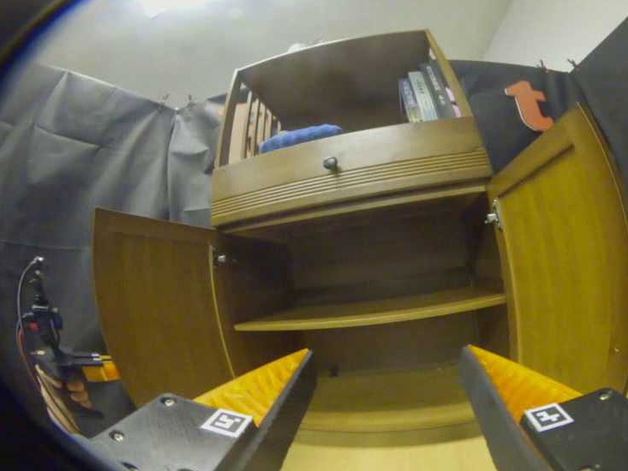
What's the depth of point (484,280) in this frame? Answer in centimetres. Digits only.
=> 50.1
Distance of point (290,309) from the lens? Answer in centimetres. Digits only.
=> 67.8
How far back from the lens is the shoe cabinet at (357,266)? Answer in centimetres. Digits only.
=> 73.9
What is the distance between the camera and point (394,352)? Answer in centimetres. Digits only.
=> 70.0
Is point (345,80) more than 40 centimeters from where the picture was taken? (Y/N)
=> Y
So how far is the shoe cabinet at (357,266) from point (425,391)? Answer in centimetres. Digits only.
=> 41.5
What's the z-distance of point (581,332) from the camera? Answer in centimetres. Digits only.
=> 15.2
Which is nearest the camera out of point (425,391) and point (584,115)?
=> point (584,115)
